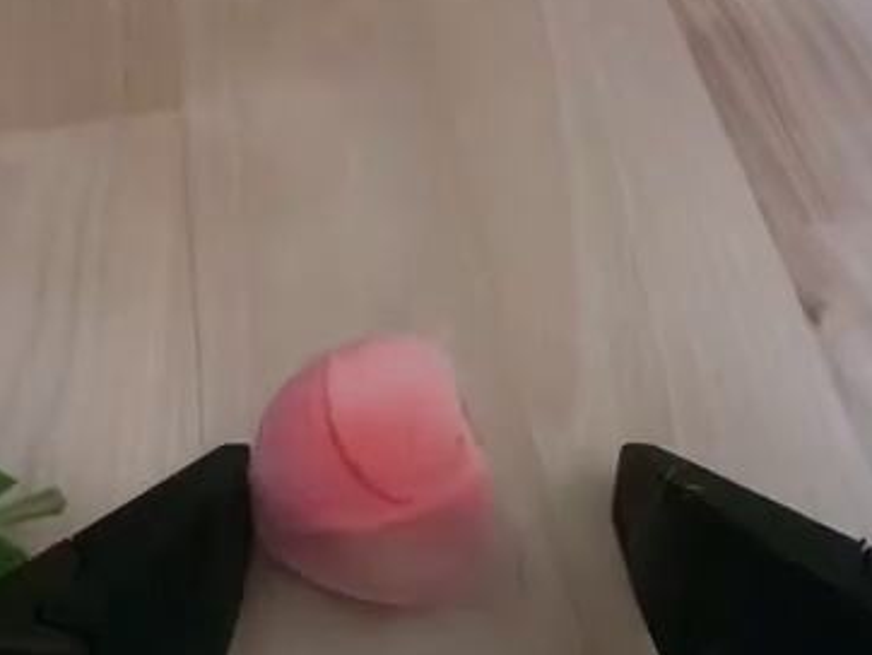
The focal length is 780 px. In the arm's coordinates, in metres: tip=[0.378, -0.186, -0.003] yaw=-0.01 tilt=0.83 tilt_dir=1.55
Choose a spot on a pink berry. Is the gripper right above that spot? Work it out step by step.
Pink berry: at (372, 465)
Where the gripper would land: (418, 484)
Gap right in the image ≈ -0.007 m
Gap up in the image ≈ -0.007 m (measured parallel to the ground, though from here the point appears above the landing spot)
Image right, in the arm's axes = (cos(yaw), sin(yaw)) = (cos(-0.01), sin(-0.01)) = (1.000, -0.010)
Image up, in the arm's axes = (-sin(yaw), cos(yaw)) = (0.010, 1.000)
Move = gap right · image right + gap up · image up = -0.007 · (1.000, -0.010) + (-0.007) · (0.010, 1.000) = (-0.007, -0.007) m
New position = tip + move = (0.378, -0.186) + (-0.007, -0.007) = (0.371, -0.193) m
Distance to move = √((-0.007)² + (-0.007)²) = 0.010 m
Lined up (within 0.02 m)? 0.010 < 0.02, so yes
